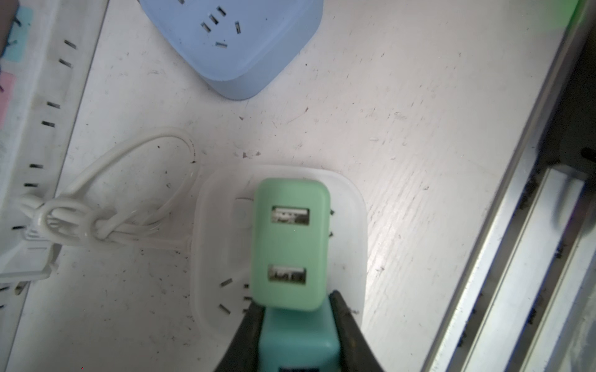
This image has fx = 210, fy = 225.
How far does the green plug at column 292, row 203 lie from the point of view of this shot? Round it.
0.07m
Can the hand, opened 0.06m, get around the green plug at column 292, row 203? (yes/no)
Yes
